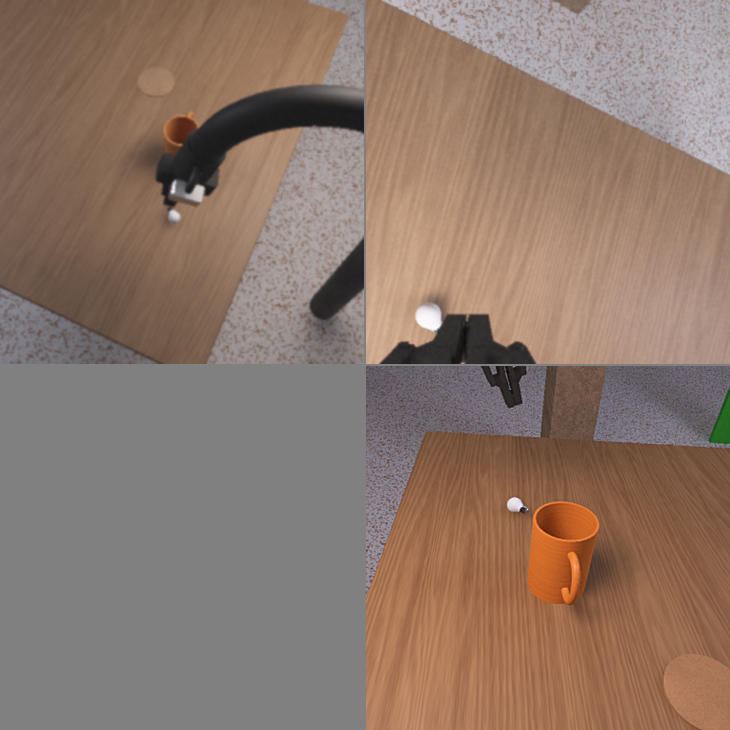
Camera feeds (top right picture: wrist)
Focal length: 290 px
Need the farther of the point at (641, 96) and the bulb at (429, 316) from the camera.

The point at (641, 96)

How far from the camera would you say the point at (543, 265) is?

0.351 meters

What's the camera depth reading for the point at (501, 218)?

0.333 meters

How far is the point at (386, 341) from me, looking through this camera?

0.246 meters

